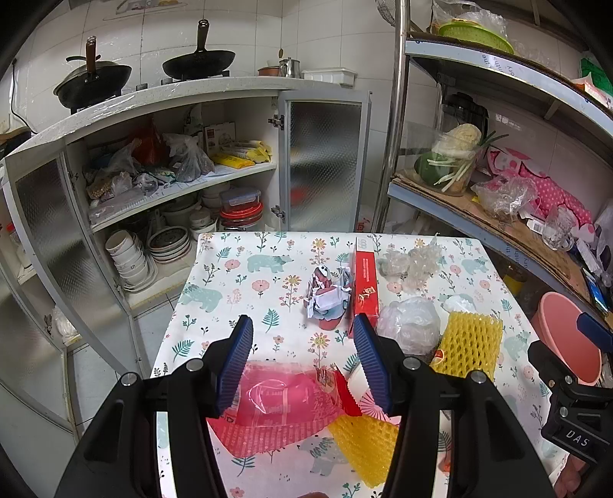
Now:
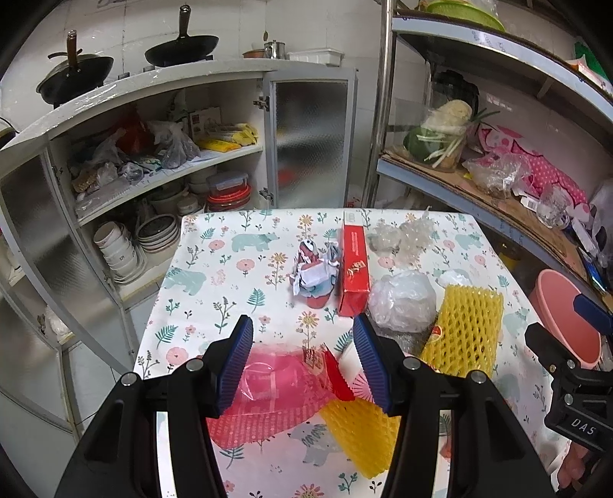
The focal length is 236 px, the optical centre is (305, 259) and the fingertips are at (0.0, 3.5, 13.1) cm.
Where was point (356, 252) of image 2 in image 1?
[367, 278]
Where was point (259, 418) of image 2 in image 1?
[271, 430]
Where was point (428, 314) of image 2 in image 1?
[432, 338]
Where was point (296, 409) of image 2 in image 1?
[306, 423]
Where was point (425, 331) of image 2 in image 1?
[429, 354]
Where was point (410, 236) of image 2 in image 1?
[419, 263]
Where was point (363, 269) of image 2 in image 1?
[373, 294]
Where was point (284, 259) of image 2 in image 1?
[297, 282]
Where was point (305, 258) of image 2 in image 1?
[320, 283]
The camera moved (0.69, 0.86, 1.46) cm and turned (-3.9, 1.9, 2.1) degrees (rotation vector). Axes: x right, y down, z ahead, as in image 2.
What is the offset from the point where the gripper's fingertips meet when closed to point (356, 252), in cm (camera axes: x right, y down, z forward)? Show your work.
In image 1: (367, 278)
Lens distortion: small
With the camera's turn undone = (367, 278) rotated by (3.9, -1.9, -2.1) degrees = (359, 260)
Parallax in y = 260 - 252 = 8 px, too small to triangulate
Estimated depth: about 24.3 cm
Right of the camera: about 5.4 cm
Down from the camera: about -0.8 cm
Offset = (right, down, depth) - fingertips = (5.4, -0.8, 24.3) - (0.0, 3.5, 13.1) = (5.4, -4.3, 11.2) cm
Between the fingers? no
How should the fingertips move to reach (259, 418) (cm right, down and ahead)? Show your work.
In image 1: (271, 430)
Lens distortion: too large to triangulate
Estimated depth: about 14.2 cm
Right of the camera: about -3.4 cm
Down from the camera: about 11.6 cm
Offset = (right, down, depth) - fingertips = (-3.4, 11.6, 14.2) - (0.0, 3.5, 13.1) = (-3.4, 8.1, 1.1) cm
Between the fingers? no
